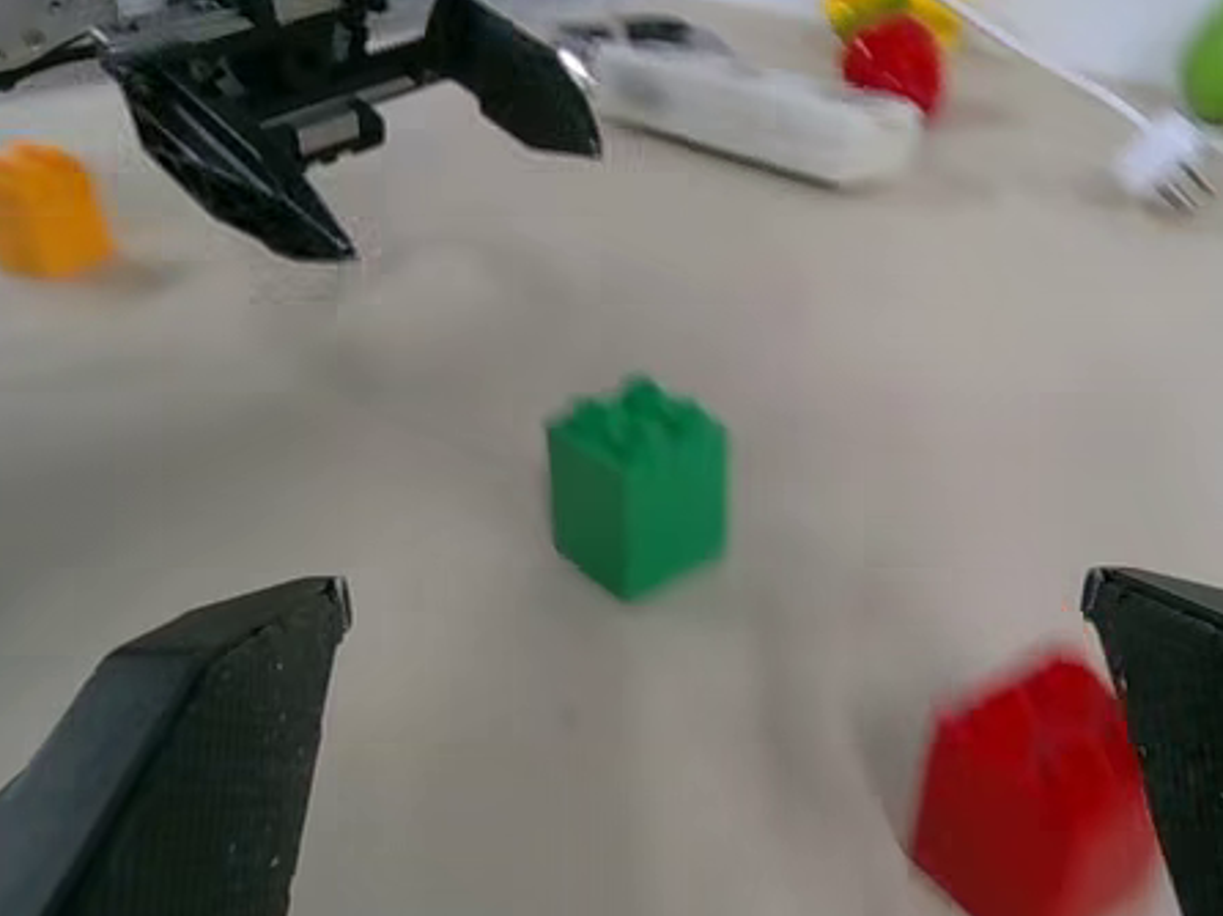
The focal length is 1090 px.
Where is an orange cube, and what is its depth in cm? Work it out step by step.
Pixel: (45, 209)
Edges: (21, 144), (62, 278)
Apparent size = √((62 - 21)² + (278 - 144)²) = 140 px
Actual size ≈ 5.2 cm
Distance from the camera = focal length · actual size / apparent size = 1090 · 5.2 / 140 = 40.5 cm
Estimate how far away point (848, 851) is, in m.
0.20
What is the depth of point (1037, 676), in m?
0.18
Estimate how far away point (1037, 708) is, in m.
0.18
